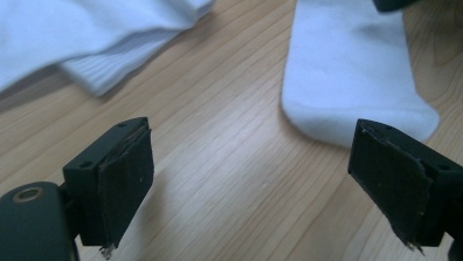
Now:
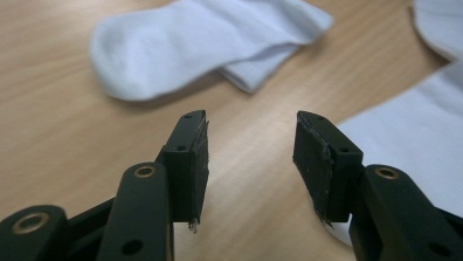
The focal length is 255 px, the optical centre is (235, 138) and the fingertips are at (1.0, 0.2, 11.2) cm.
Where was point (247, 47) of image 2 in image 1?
[98, 36]
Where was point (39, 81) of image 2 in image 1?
out of view
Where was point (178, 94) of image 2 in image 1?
out of view
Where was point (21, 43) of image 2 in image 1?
out of view
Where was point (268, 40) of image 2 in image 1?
[128, 26]
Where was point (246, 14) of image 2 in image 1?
out of view
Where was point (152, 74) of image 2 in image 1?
out of view
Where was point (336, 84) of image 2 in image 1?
[224, 77]
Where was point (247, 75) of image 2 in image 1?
[94, 74]
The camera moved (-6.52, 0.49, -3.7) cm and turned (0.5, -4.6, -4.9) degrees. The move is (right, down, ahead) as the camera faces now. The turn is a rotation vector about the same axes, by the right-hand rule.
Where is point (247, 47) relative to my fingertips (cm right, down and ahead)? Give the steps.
In image 1: (98, 36)
Lens distortion: small
Corrected for the turn = (98, 36) rotated by (-0.5, 4.6, 4.9) degrees = (132, 32)
Parallax in x = 132 - 247 = -115 px
Pixels from centre = 132 - 235 = -103 px
Depth = (focal length * move right - pixels from centre * move ahead) / parallax = (255 * (-6.52) - (-103) * (-3.7)) / (-115) = (-1662.6 - 381.1) / (-115) = -2043.7 / (-115) = 17.8 cm
Right of the camera = (x - centre x) * depth / focal length = (247 - 235) * 17.8 / 255 = 0.8 cm
Down from the camera = (y - centre y) * depth / focal length = (47 - 138) * 17.8 / 255 = -6.4 cm
Offset = (right, down, depth) - fingertips = (0.8, -6.4, 17.8) - (1.0, 0.2, 11.2) = (-0.2, -6.6, 6.6) cm
Between the fingers? no
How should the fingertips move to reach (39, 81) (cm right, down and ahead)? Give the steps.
In image 1: out of view, so can't triangulate
Depth ~ 16.3 cm
Right of the camera ~ -12.7 cm
Down from the camera ~ -3.7 cm
Offset = (right, down, depth) - fingertips = (-12.7, -3.7, 16.3) - (1.0, 0.2, 11.2) = (-13.7, -3.9, 5.1) cm
Between the fingers? no
